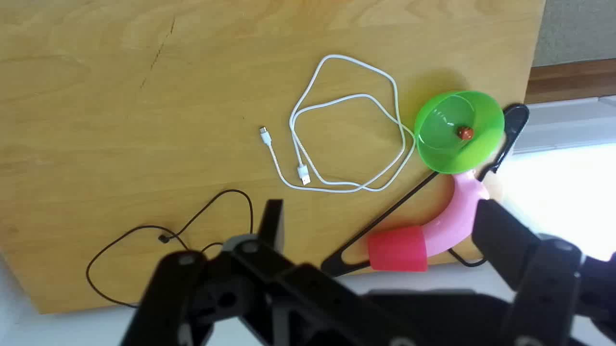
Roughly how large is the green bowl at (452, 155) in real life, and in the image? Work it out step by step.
Actual size ≈ 11.6 cm
Opposite edges: (454, 91), (466, 170)
Size in the image = √((466 - 454)² + (170 - 91)²) = 80 px
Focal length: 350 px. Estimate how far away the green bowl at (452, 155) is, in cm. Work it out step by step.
Distance from the camera = focal length · actual size / size in the image = 350 · 11.6 / 80 = 50.8 cm
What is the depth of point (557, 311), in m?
0.08
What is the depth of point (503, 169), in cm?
56.6
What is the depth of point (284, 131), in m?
0.50
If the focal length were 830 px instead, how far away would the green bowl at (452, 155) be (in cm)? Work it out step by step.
Distance from the camera = focal length · actual size / size in the image = 830 · 11.6 / 80 = 120.3 cm
